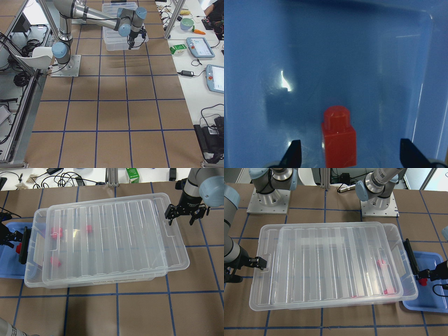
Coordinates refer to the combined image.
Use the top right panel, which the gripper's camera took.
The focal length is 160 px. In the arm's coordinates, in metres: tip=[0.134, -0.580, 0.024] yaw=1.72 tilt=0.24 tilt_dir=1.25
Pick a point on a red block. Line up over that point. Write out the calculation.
Red block: at (339, 141)
Spot straight below the gripper: (349, 142)
Error right in the image ≈ -0.010 m
Error up in the image ≈ 0.006 m
Image right, in the arm's axes = (cos(yaw), sin(yaw)) = (cos(1.72), sin(1.72)) = (-0.149, 0.989)
Image up, in the arm's axes = (-sin(yaw), cos(yaw)) = (-0.989, -0.149)
Move = error right * image right + error up * image up = -0.010 * (-0.149, 0.989) + 0.006 * (-0.989, -0.149) = (-0.004, -0.011) m
New position = tip + move = (0.134, -0.580) + (-0.004, -0.011) = (0.130, -0.591) m
Length of the move = sqrt((-0.004)^2 + (-0.011)^2) = 0.012 m
Lined up to begin with (within 0.02 m)? 0.012 < 0.02, so yes
